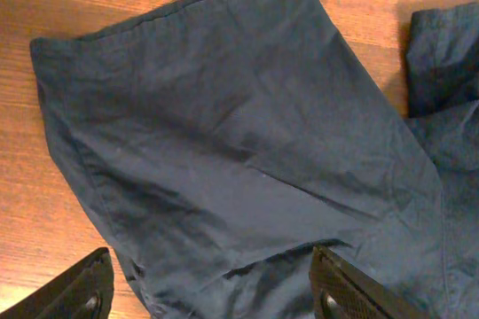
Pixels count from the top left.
How far to the side of the end effector does the navy cloth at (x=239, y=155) lie in cm? Digits only. Positive means left. -> -2.5
Estimate how much forward motion is left before the fingertips draw even with the navy cloth. (Unit: cm) Digits only. -> 17.1
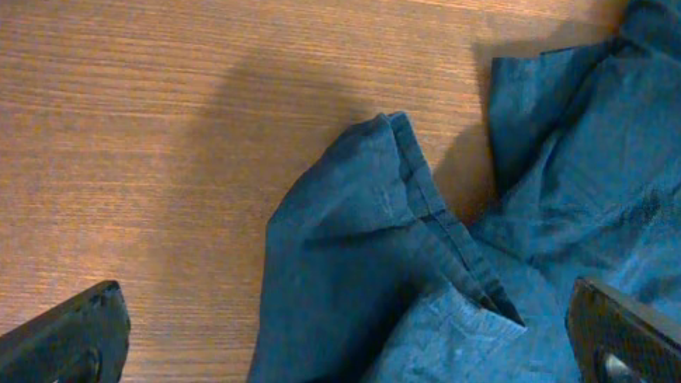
How far to the side of the end effector does the navy cloth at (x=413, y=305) lie in cm? Digits only. Use signs: + is left. -> -2.8
Estimate how much forward motion is left before the fingertips draw even with the navy cloth. (Unit: cm) Digits only. -> 7.5
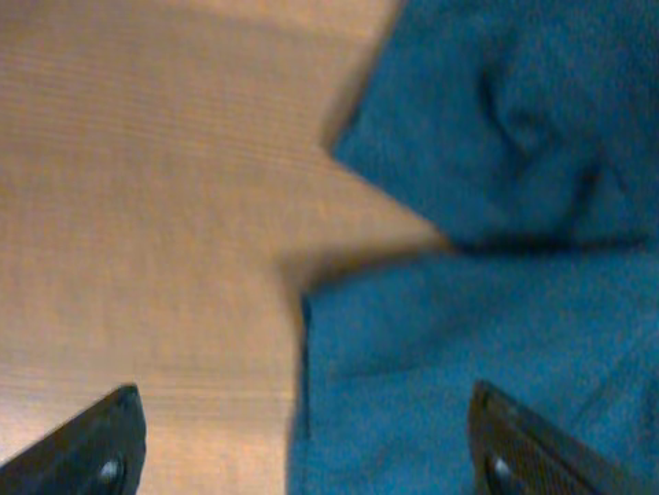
How far to the side of the end effector does the navy cloth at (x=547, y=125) lie in cm? Digits only. Count left as positive. -> -17.5
Estimate how much forward motion is left before the fingertips draw even with the navy cloth. (Unit: cm) Digits only. -> 26.2
